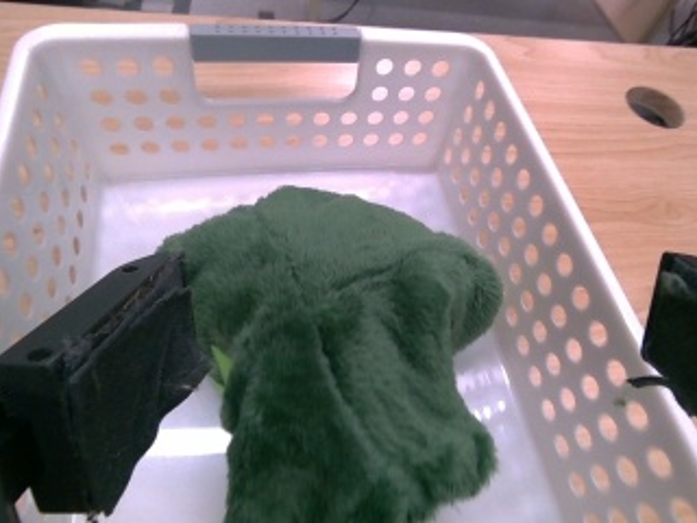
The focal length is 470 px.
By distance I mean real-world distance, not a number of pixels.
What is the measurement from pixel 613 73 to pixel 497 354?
11.65 inches

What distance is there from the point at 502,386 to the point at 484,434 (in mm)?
67

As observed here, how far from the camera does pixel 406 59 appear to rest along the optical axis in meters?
0.235

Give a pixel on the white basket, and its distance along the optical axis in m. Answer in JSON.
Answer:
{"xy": [20, 164], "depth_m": 0.173}

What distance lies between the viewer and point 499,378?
22.5cm

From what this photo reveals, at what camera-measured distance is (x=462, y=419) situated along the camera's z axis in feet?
0.527

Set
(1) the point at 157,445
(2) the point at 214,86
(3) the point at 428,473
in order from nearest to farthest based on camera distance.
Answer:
(3) the point at 428,473, (1) the point at 157,445, (2) the point at 214,86

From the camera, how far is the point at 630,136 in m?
0.341

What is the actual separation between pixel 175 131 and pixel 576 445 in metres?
0.232

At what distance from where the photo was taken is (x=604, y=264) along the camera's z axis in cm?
16.8

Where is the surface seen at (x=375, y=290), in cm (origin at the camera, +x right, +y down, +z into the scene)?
(1.0, 1.0, 16.6)

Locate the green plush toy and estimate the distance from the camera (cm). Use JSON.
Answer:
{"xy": [345, 327], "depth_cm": 15.6}

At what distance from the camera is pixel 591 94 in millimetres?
362

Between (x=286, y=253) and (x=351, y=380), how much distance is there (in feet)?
0.169

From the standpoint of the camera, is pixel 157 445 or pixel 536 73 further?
pixel 536 73

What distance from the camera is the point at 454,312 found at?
0.583 ft

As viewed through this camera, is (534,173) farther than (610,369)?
Yes

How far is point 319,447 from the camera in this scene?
0.144 m

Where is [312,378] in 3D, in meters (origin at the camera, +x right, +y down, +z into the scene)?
(-0.011, 0.036, 0.147)
